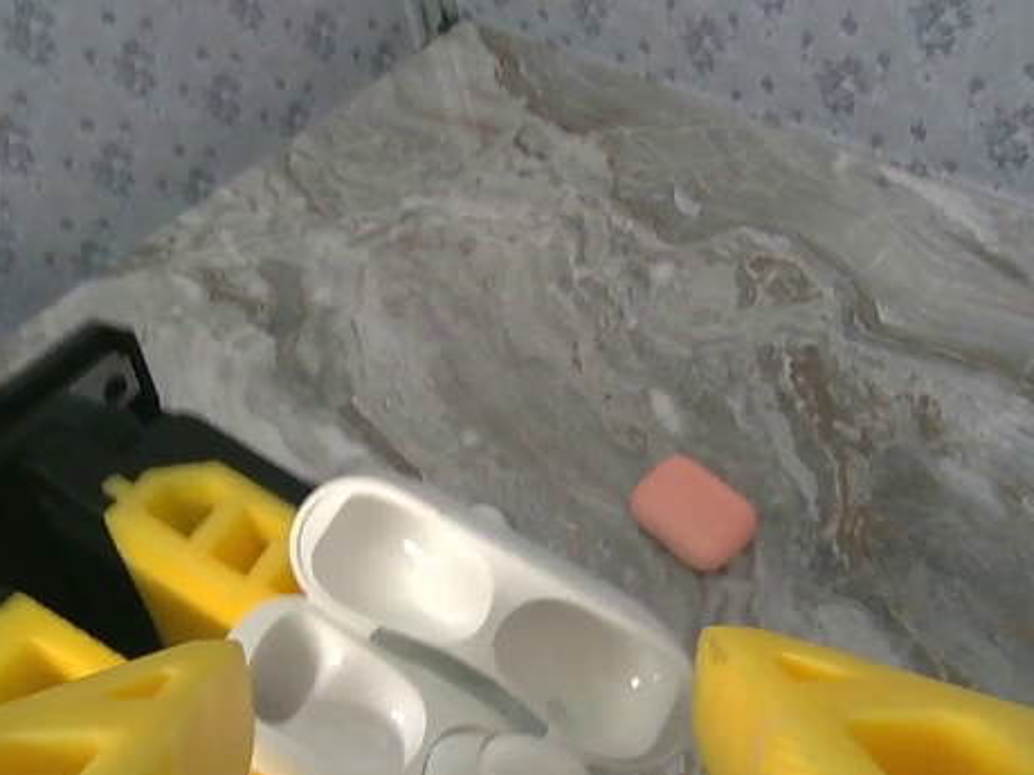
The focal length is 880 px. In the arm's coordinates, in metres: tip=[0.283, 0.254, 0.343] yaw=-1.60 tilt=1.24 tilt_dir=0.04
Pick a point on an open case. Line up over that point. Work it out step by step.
Open case: at (416, 636)
Going straight down, the gripper lands at: (493, 720)
Error right in the image: about -0.009 m
Error up in the image: about 0.011 m
Image right, in the arm's axes = (cos(yaw), sin(yaw)) = (cos(-1.60), sin(-1.60)) = (-0.029, -1.000)
Image up, in the arm's axes = (-sin(yaw), cos(yaw)) = (1.000, -0.029)
Move = error right * image right + error up * image up = -0.009 * (-0.029, -1.000) + 0.011 * (1.000, -0.029) = (0.011, 0.009) m
New position = tip + move = (0.283, 0.254) + (0.011, 0.009) = (0.294, 0.263) m
Length of the move = sqrt(0.011^2 + 0.009^2) = 0.014 m
Lined up before moving (within 0.02 m)? 0.014 < 0.02, so yes
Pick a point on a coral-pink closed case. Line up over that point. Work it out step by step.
Coral-pink closed case: at (695, 513)
Going straight down, the gripper lands at: (493, 720)
Error right in the image: about 0.058 m
Error up in the image: about 0.203 m
Image right, in the arm's axes = (cos(yaw), sin(yaw)) = (cos(-1.60), sin(-1.60)) = (-0.029, -1.000)
Image up, in the arm's axes = (-sin(yaw), cos(yaw)) = (1.000, -0.029)
Move = error right * image right + error up * image up = 0.058 * (-0.029, -1.000) + 0.203 * (1.000, -0.029) = (0.201, -0.064) m
New position = tip + move = (0.283, 0.254) + (0.201, -0.064) = (0.484, 0.190) m
Length of the move = sqrt(0.201^2 + (-0.064)^2) = 0.211 m
Lined up before moving (within 0.02 m)? 0.211 >= 0.02, so no
